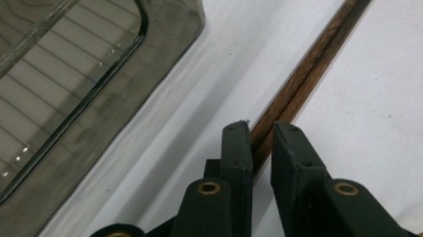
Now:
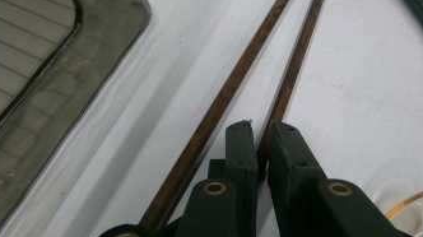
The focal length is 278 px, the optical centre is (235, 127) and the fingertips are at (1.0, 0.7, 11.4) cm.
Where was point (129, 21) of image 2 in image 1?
[185, 29]
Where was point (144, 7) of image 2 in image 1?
[200, 16]
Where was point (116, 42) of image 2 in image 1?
[171, 50]
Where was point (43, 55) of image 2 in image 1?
[111, 62]
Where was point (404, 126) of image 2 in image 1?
out of view
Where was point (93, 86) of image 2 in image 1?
[145, 90]
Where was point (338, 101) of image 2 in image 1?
[385, 131]
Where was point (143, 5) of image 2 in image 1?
[199, 15]
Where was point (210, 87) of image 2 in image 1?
[257, 102]
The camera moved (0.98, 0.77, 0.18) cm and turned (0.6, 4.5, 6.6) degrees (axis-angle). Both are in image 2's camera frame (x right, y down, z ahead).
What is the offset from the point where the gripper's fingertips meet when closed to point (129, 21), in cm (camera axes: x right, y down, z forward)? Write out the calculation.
Same point in image 1: (185, 29)
Lens distortion: small
Without the rotation = (185, 29) rotated by (-0.6, -4.5, -6.6) degrees = (151, 38)
Disparity in x = 151 - 129 = 22 px
Pixels from centre = 151 - 235 = -84 px
Depth = (focal length × move right - pixels from centre × move ahead) / disparity = (278 × 0.98 - (-84) × 0.18) / 22 = (272.44 - (-15.12)) / 22 = 287.56 / 22 = 13.1 cm
Right of the camera = (x - centre x) × depth / focal length = (129 - 235) × 13.1 / 278 = -5.0 cm
Down from the camera = (y - centre y) × depth / focal length = (21 - 127) × 13.1 / 278 = -5.0 cm
Offset = (right, down, depth) - fingertips = (-5.0, -5.0, 13.1) - (1.0, 0.7, 11.4) = (-6.0, -5.7, 1.7) cm
Would closing now pinch that exact spot? no
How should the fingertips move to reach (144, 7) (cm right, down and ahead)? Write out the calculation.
Same point in image 1: (200, 16)
Lens distortion: small
Without the rotation = (200, 16) rotated by (-0.6, -4.5, -6.6) degrees = (165, 24)
Disparity in x = 165 - 144 = 21 px
Pixels from centre = 165 - 235 = -70 px
Depth = (focal length × move right - pixels from centre × move ahead) / disparity = (278 × 0.98 - (-70) × 0.18) / 21 = (272.44 - (-12.6)) / 21 = 285.04 / 21 = 13.6 cm
Right of the camera = (x - centre x) × depth / focal length = (144 - 235) × 13.6 / 278 = -4.5 cm
Down from the camera = (y - centre y) × depth / focal length = (7 - 127) × 13.6 / 278 = -5.9 cm
Offset = (right, down, depth) - fingertips = (-4.5, -5.9, 13.6) - (1.0, 0.7, 11.4) = (-5.5, -6.6, 2.2) cm
Would closing now pinch that exact spot? no
